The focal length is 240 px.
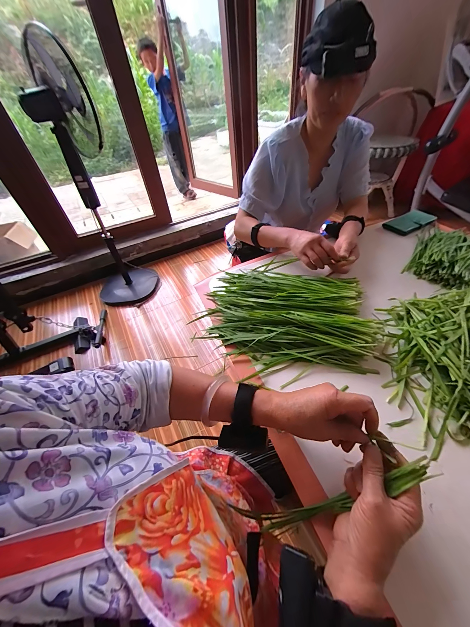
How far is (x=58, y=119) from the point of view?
111.9 cm

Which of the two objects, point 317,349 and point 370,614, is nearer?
point 370,614

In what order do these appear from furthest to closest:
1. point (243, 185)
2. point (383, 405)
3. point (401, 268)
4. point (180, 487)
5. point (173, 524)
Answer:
point (243, 185) → point (401, 268) → point (383, 405) → point (180, 487) → point (173, 524)

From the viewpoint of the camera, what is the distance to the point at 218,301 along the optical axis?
59.4cm

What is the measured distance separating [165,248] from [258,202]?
56.83 inches

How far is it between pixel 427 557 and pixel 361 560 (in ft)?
0.350

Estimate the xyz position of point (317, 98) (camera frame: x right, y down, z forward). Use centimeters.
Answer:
(21.7, -56.4, 63.8)

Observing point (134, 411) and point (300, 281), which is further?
point (300, 281)

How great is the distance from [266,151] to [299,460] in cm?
77.9

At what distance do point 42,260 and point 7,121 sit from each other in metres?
0.918

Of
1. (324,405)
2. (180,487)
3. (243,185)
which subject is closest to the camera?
(180,487)

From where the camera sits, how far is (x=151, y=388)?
1.078ft

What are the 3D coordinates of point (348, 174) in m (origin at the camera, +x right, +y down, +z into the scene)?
(0.369, -0.453, 0.790)

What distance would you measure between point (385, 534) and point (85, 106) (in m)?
1.651

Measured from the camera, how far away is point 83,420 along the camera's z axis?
0.247 meters

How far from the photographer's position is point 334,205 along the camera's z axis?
0.853m

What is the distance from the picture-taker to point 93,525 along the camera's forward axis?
18.1 cm

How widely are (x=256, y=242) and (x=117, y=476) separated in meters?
0.636

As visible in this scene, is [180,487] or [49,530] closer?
[49,530]

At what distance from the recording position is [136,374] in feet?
1.084

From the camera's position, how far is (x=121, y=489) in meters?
0.214

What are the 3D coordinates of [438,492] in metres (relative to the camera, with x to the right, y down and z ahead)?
(0.262, 0.230, 0.313)

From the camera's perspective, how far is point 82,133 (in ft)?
3.790
